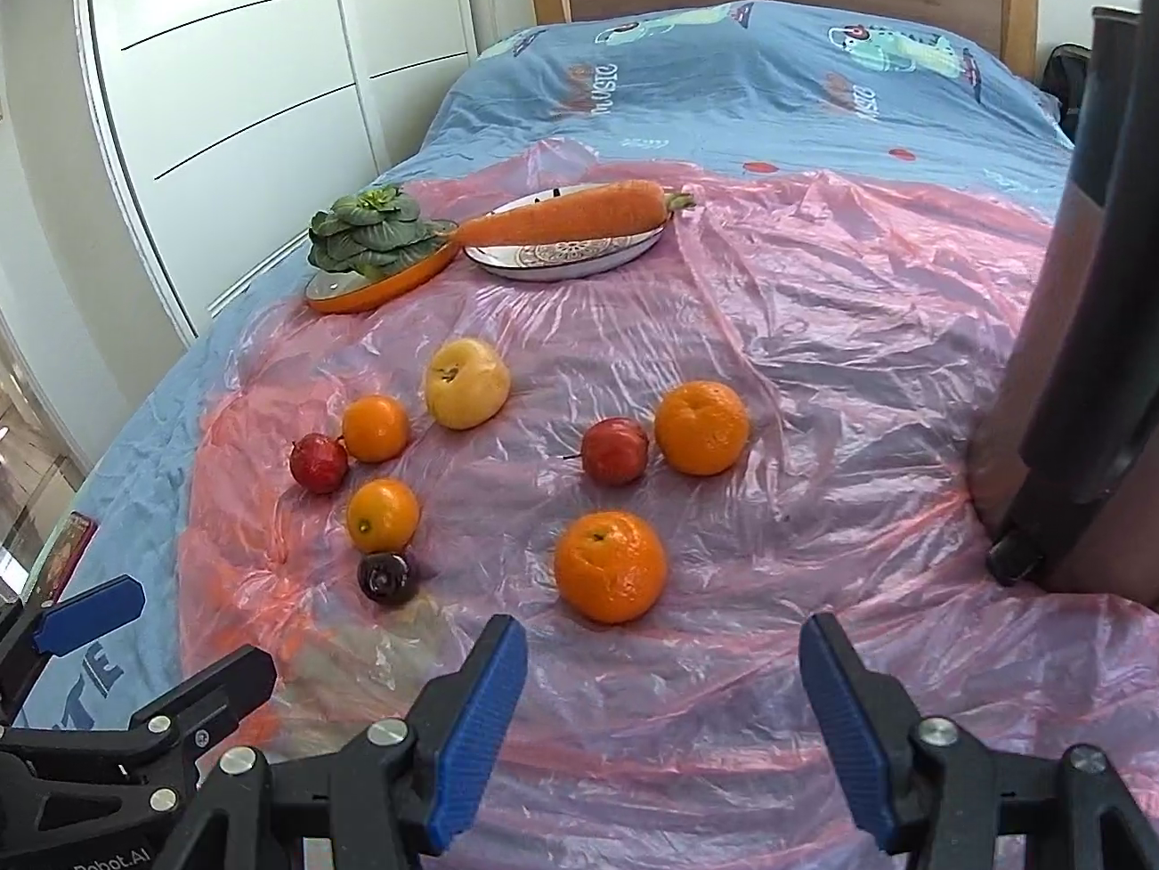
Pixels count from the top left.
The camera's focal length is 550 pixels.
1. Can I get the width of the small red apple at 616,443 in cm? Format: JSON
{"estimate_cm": 3.1}
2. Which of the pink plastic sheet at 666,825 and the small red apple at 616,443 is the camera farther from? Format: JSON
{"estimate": "small red apple"}
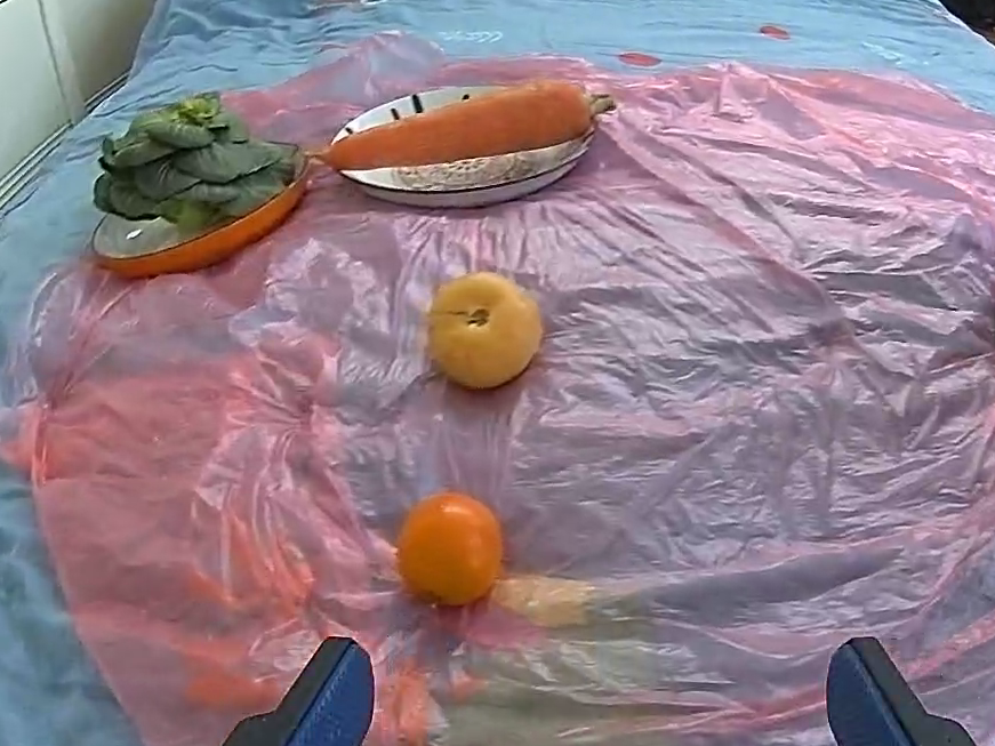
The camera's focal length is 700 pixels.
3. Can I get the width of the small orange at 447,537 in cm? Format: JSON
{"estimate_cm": 3.6}
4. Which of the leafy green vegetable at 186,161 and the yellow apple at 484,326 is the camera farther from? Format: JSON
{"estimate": "leafy green vegetable"}
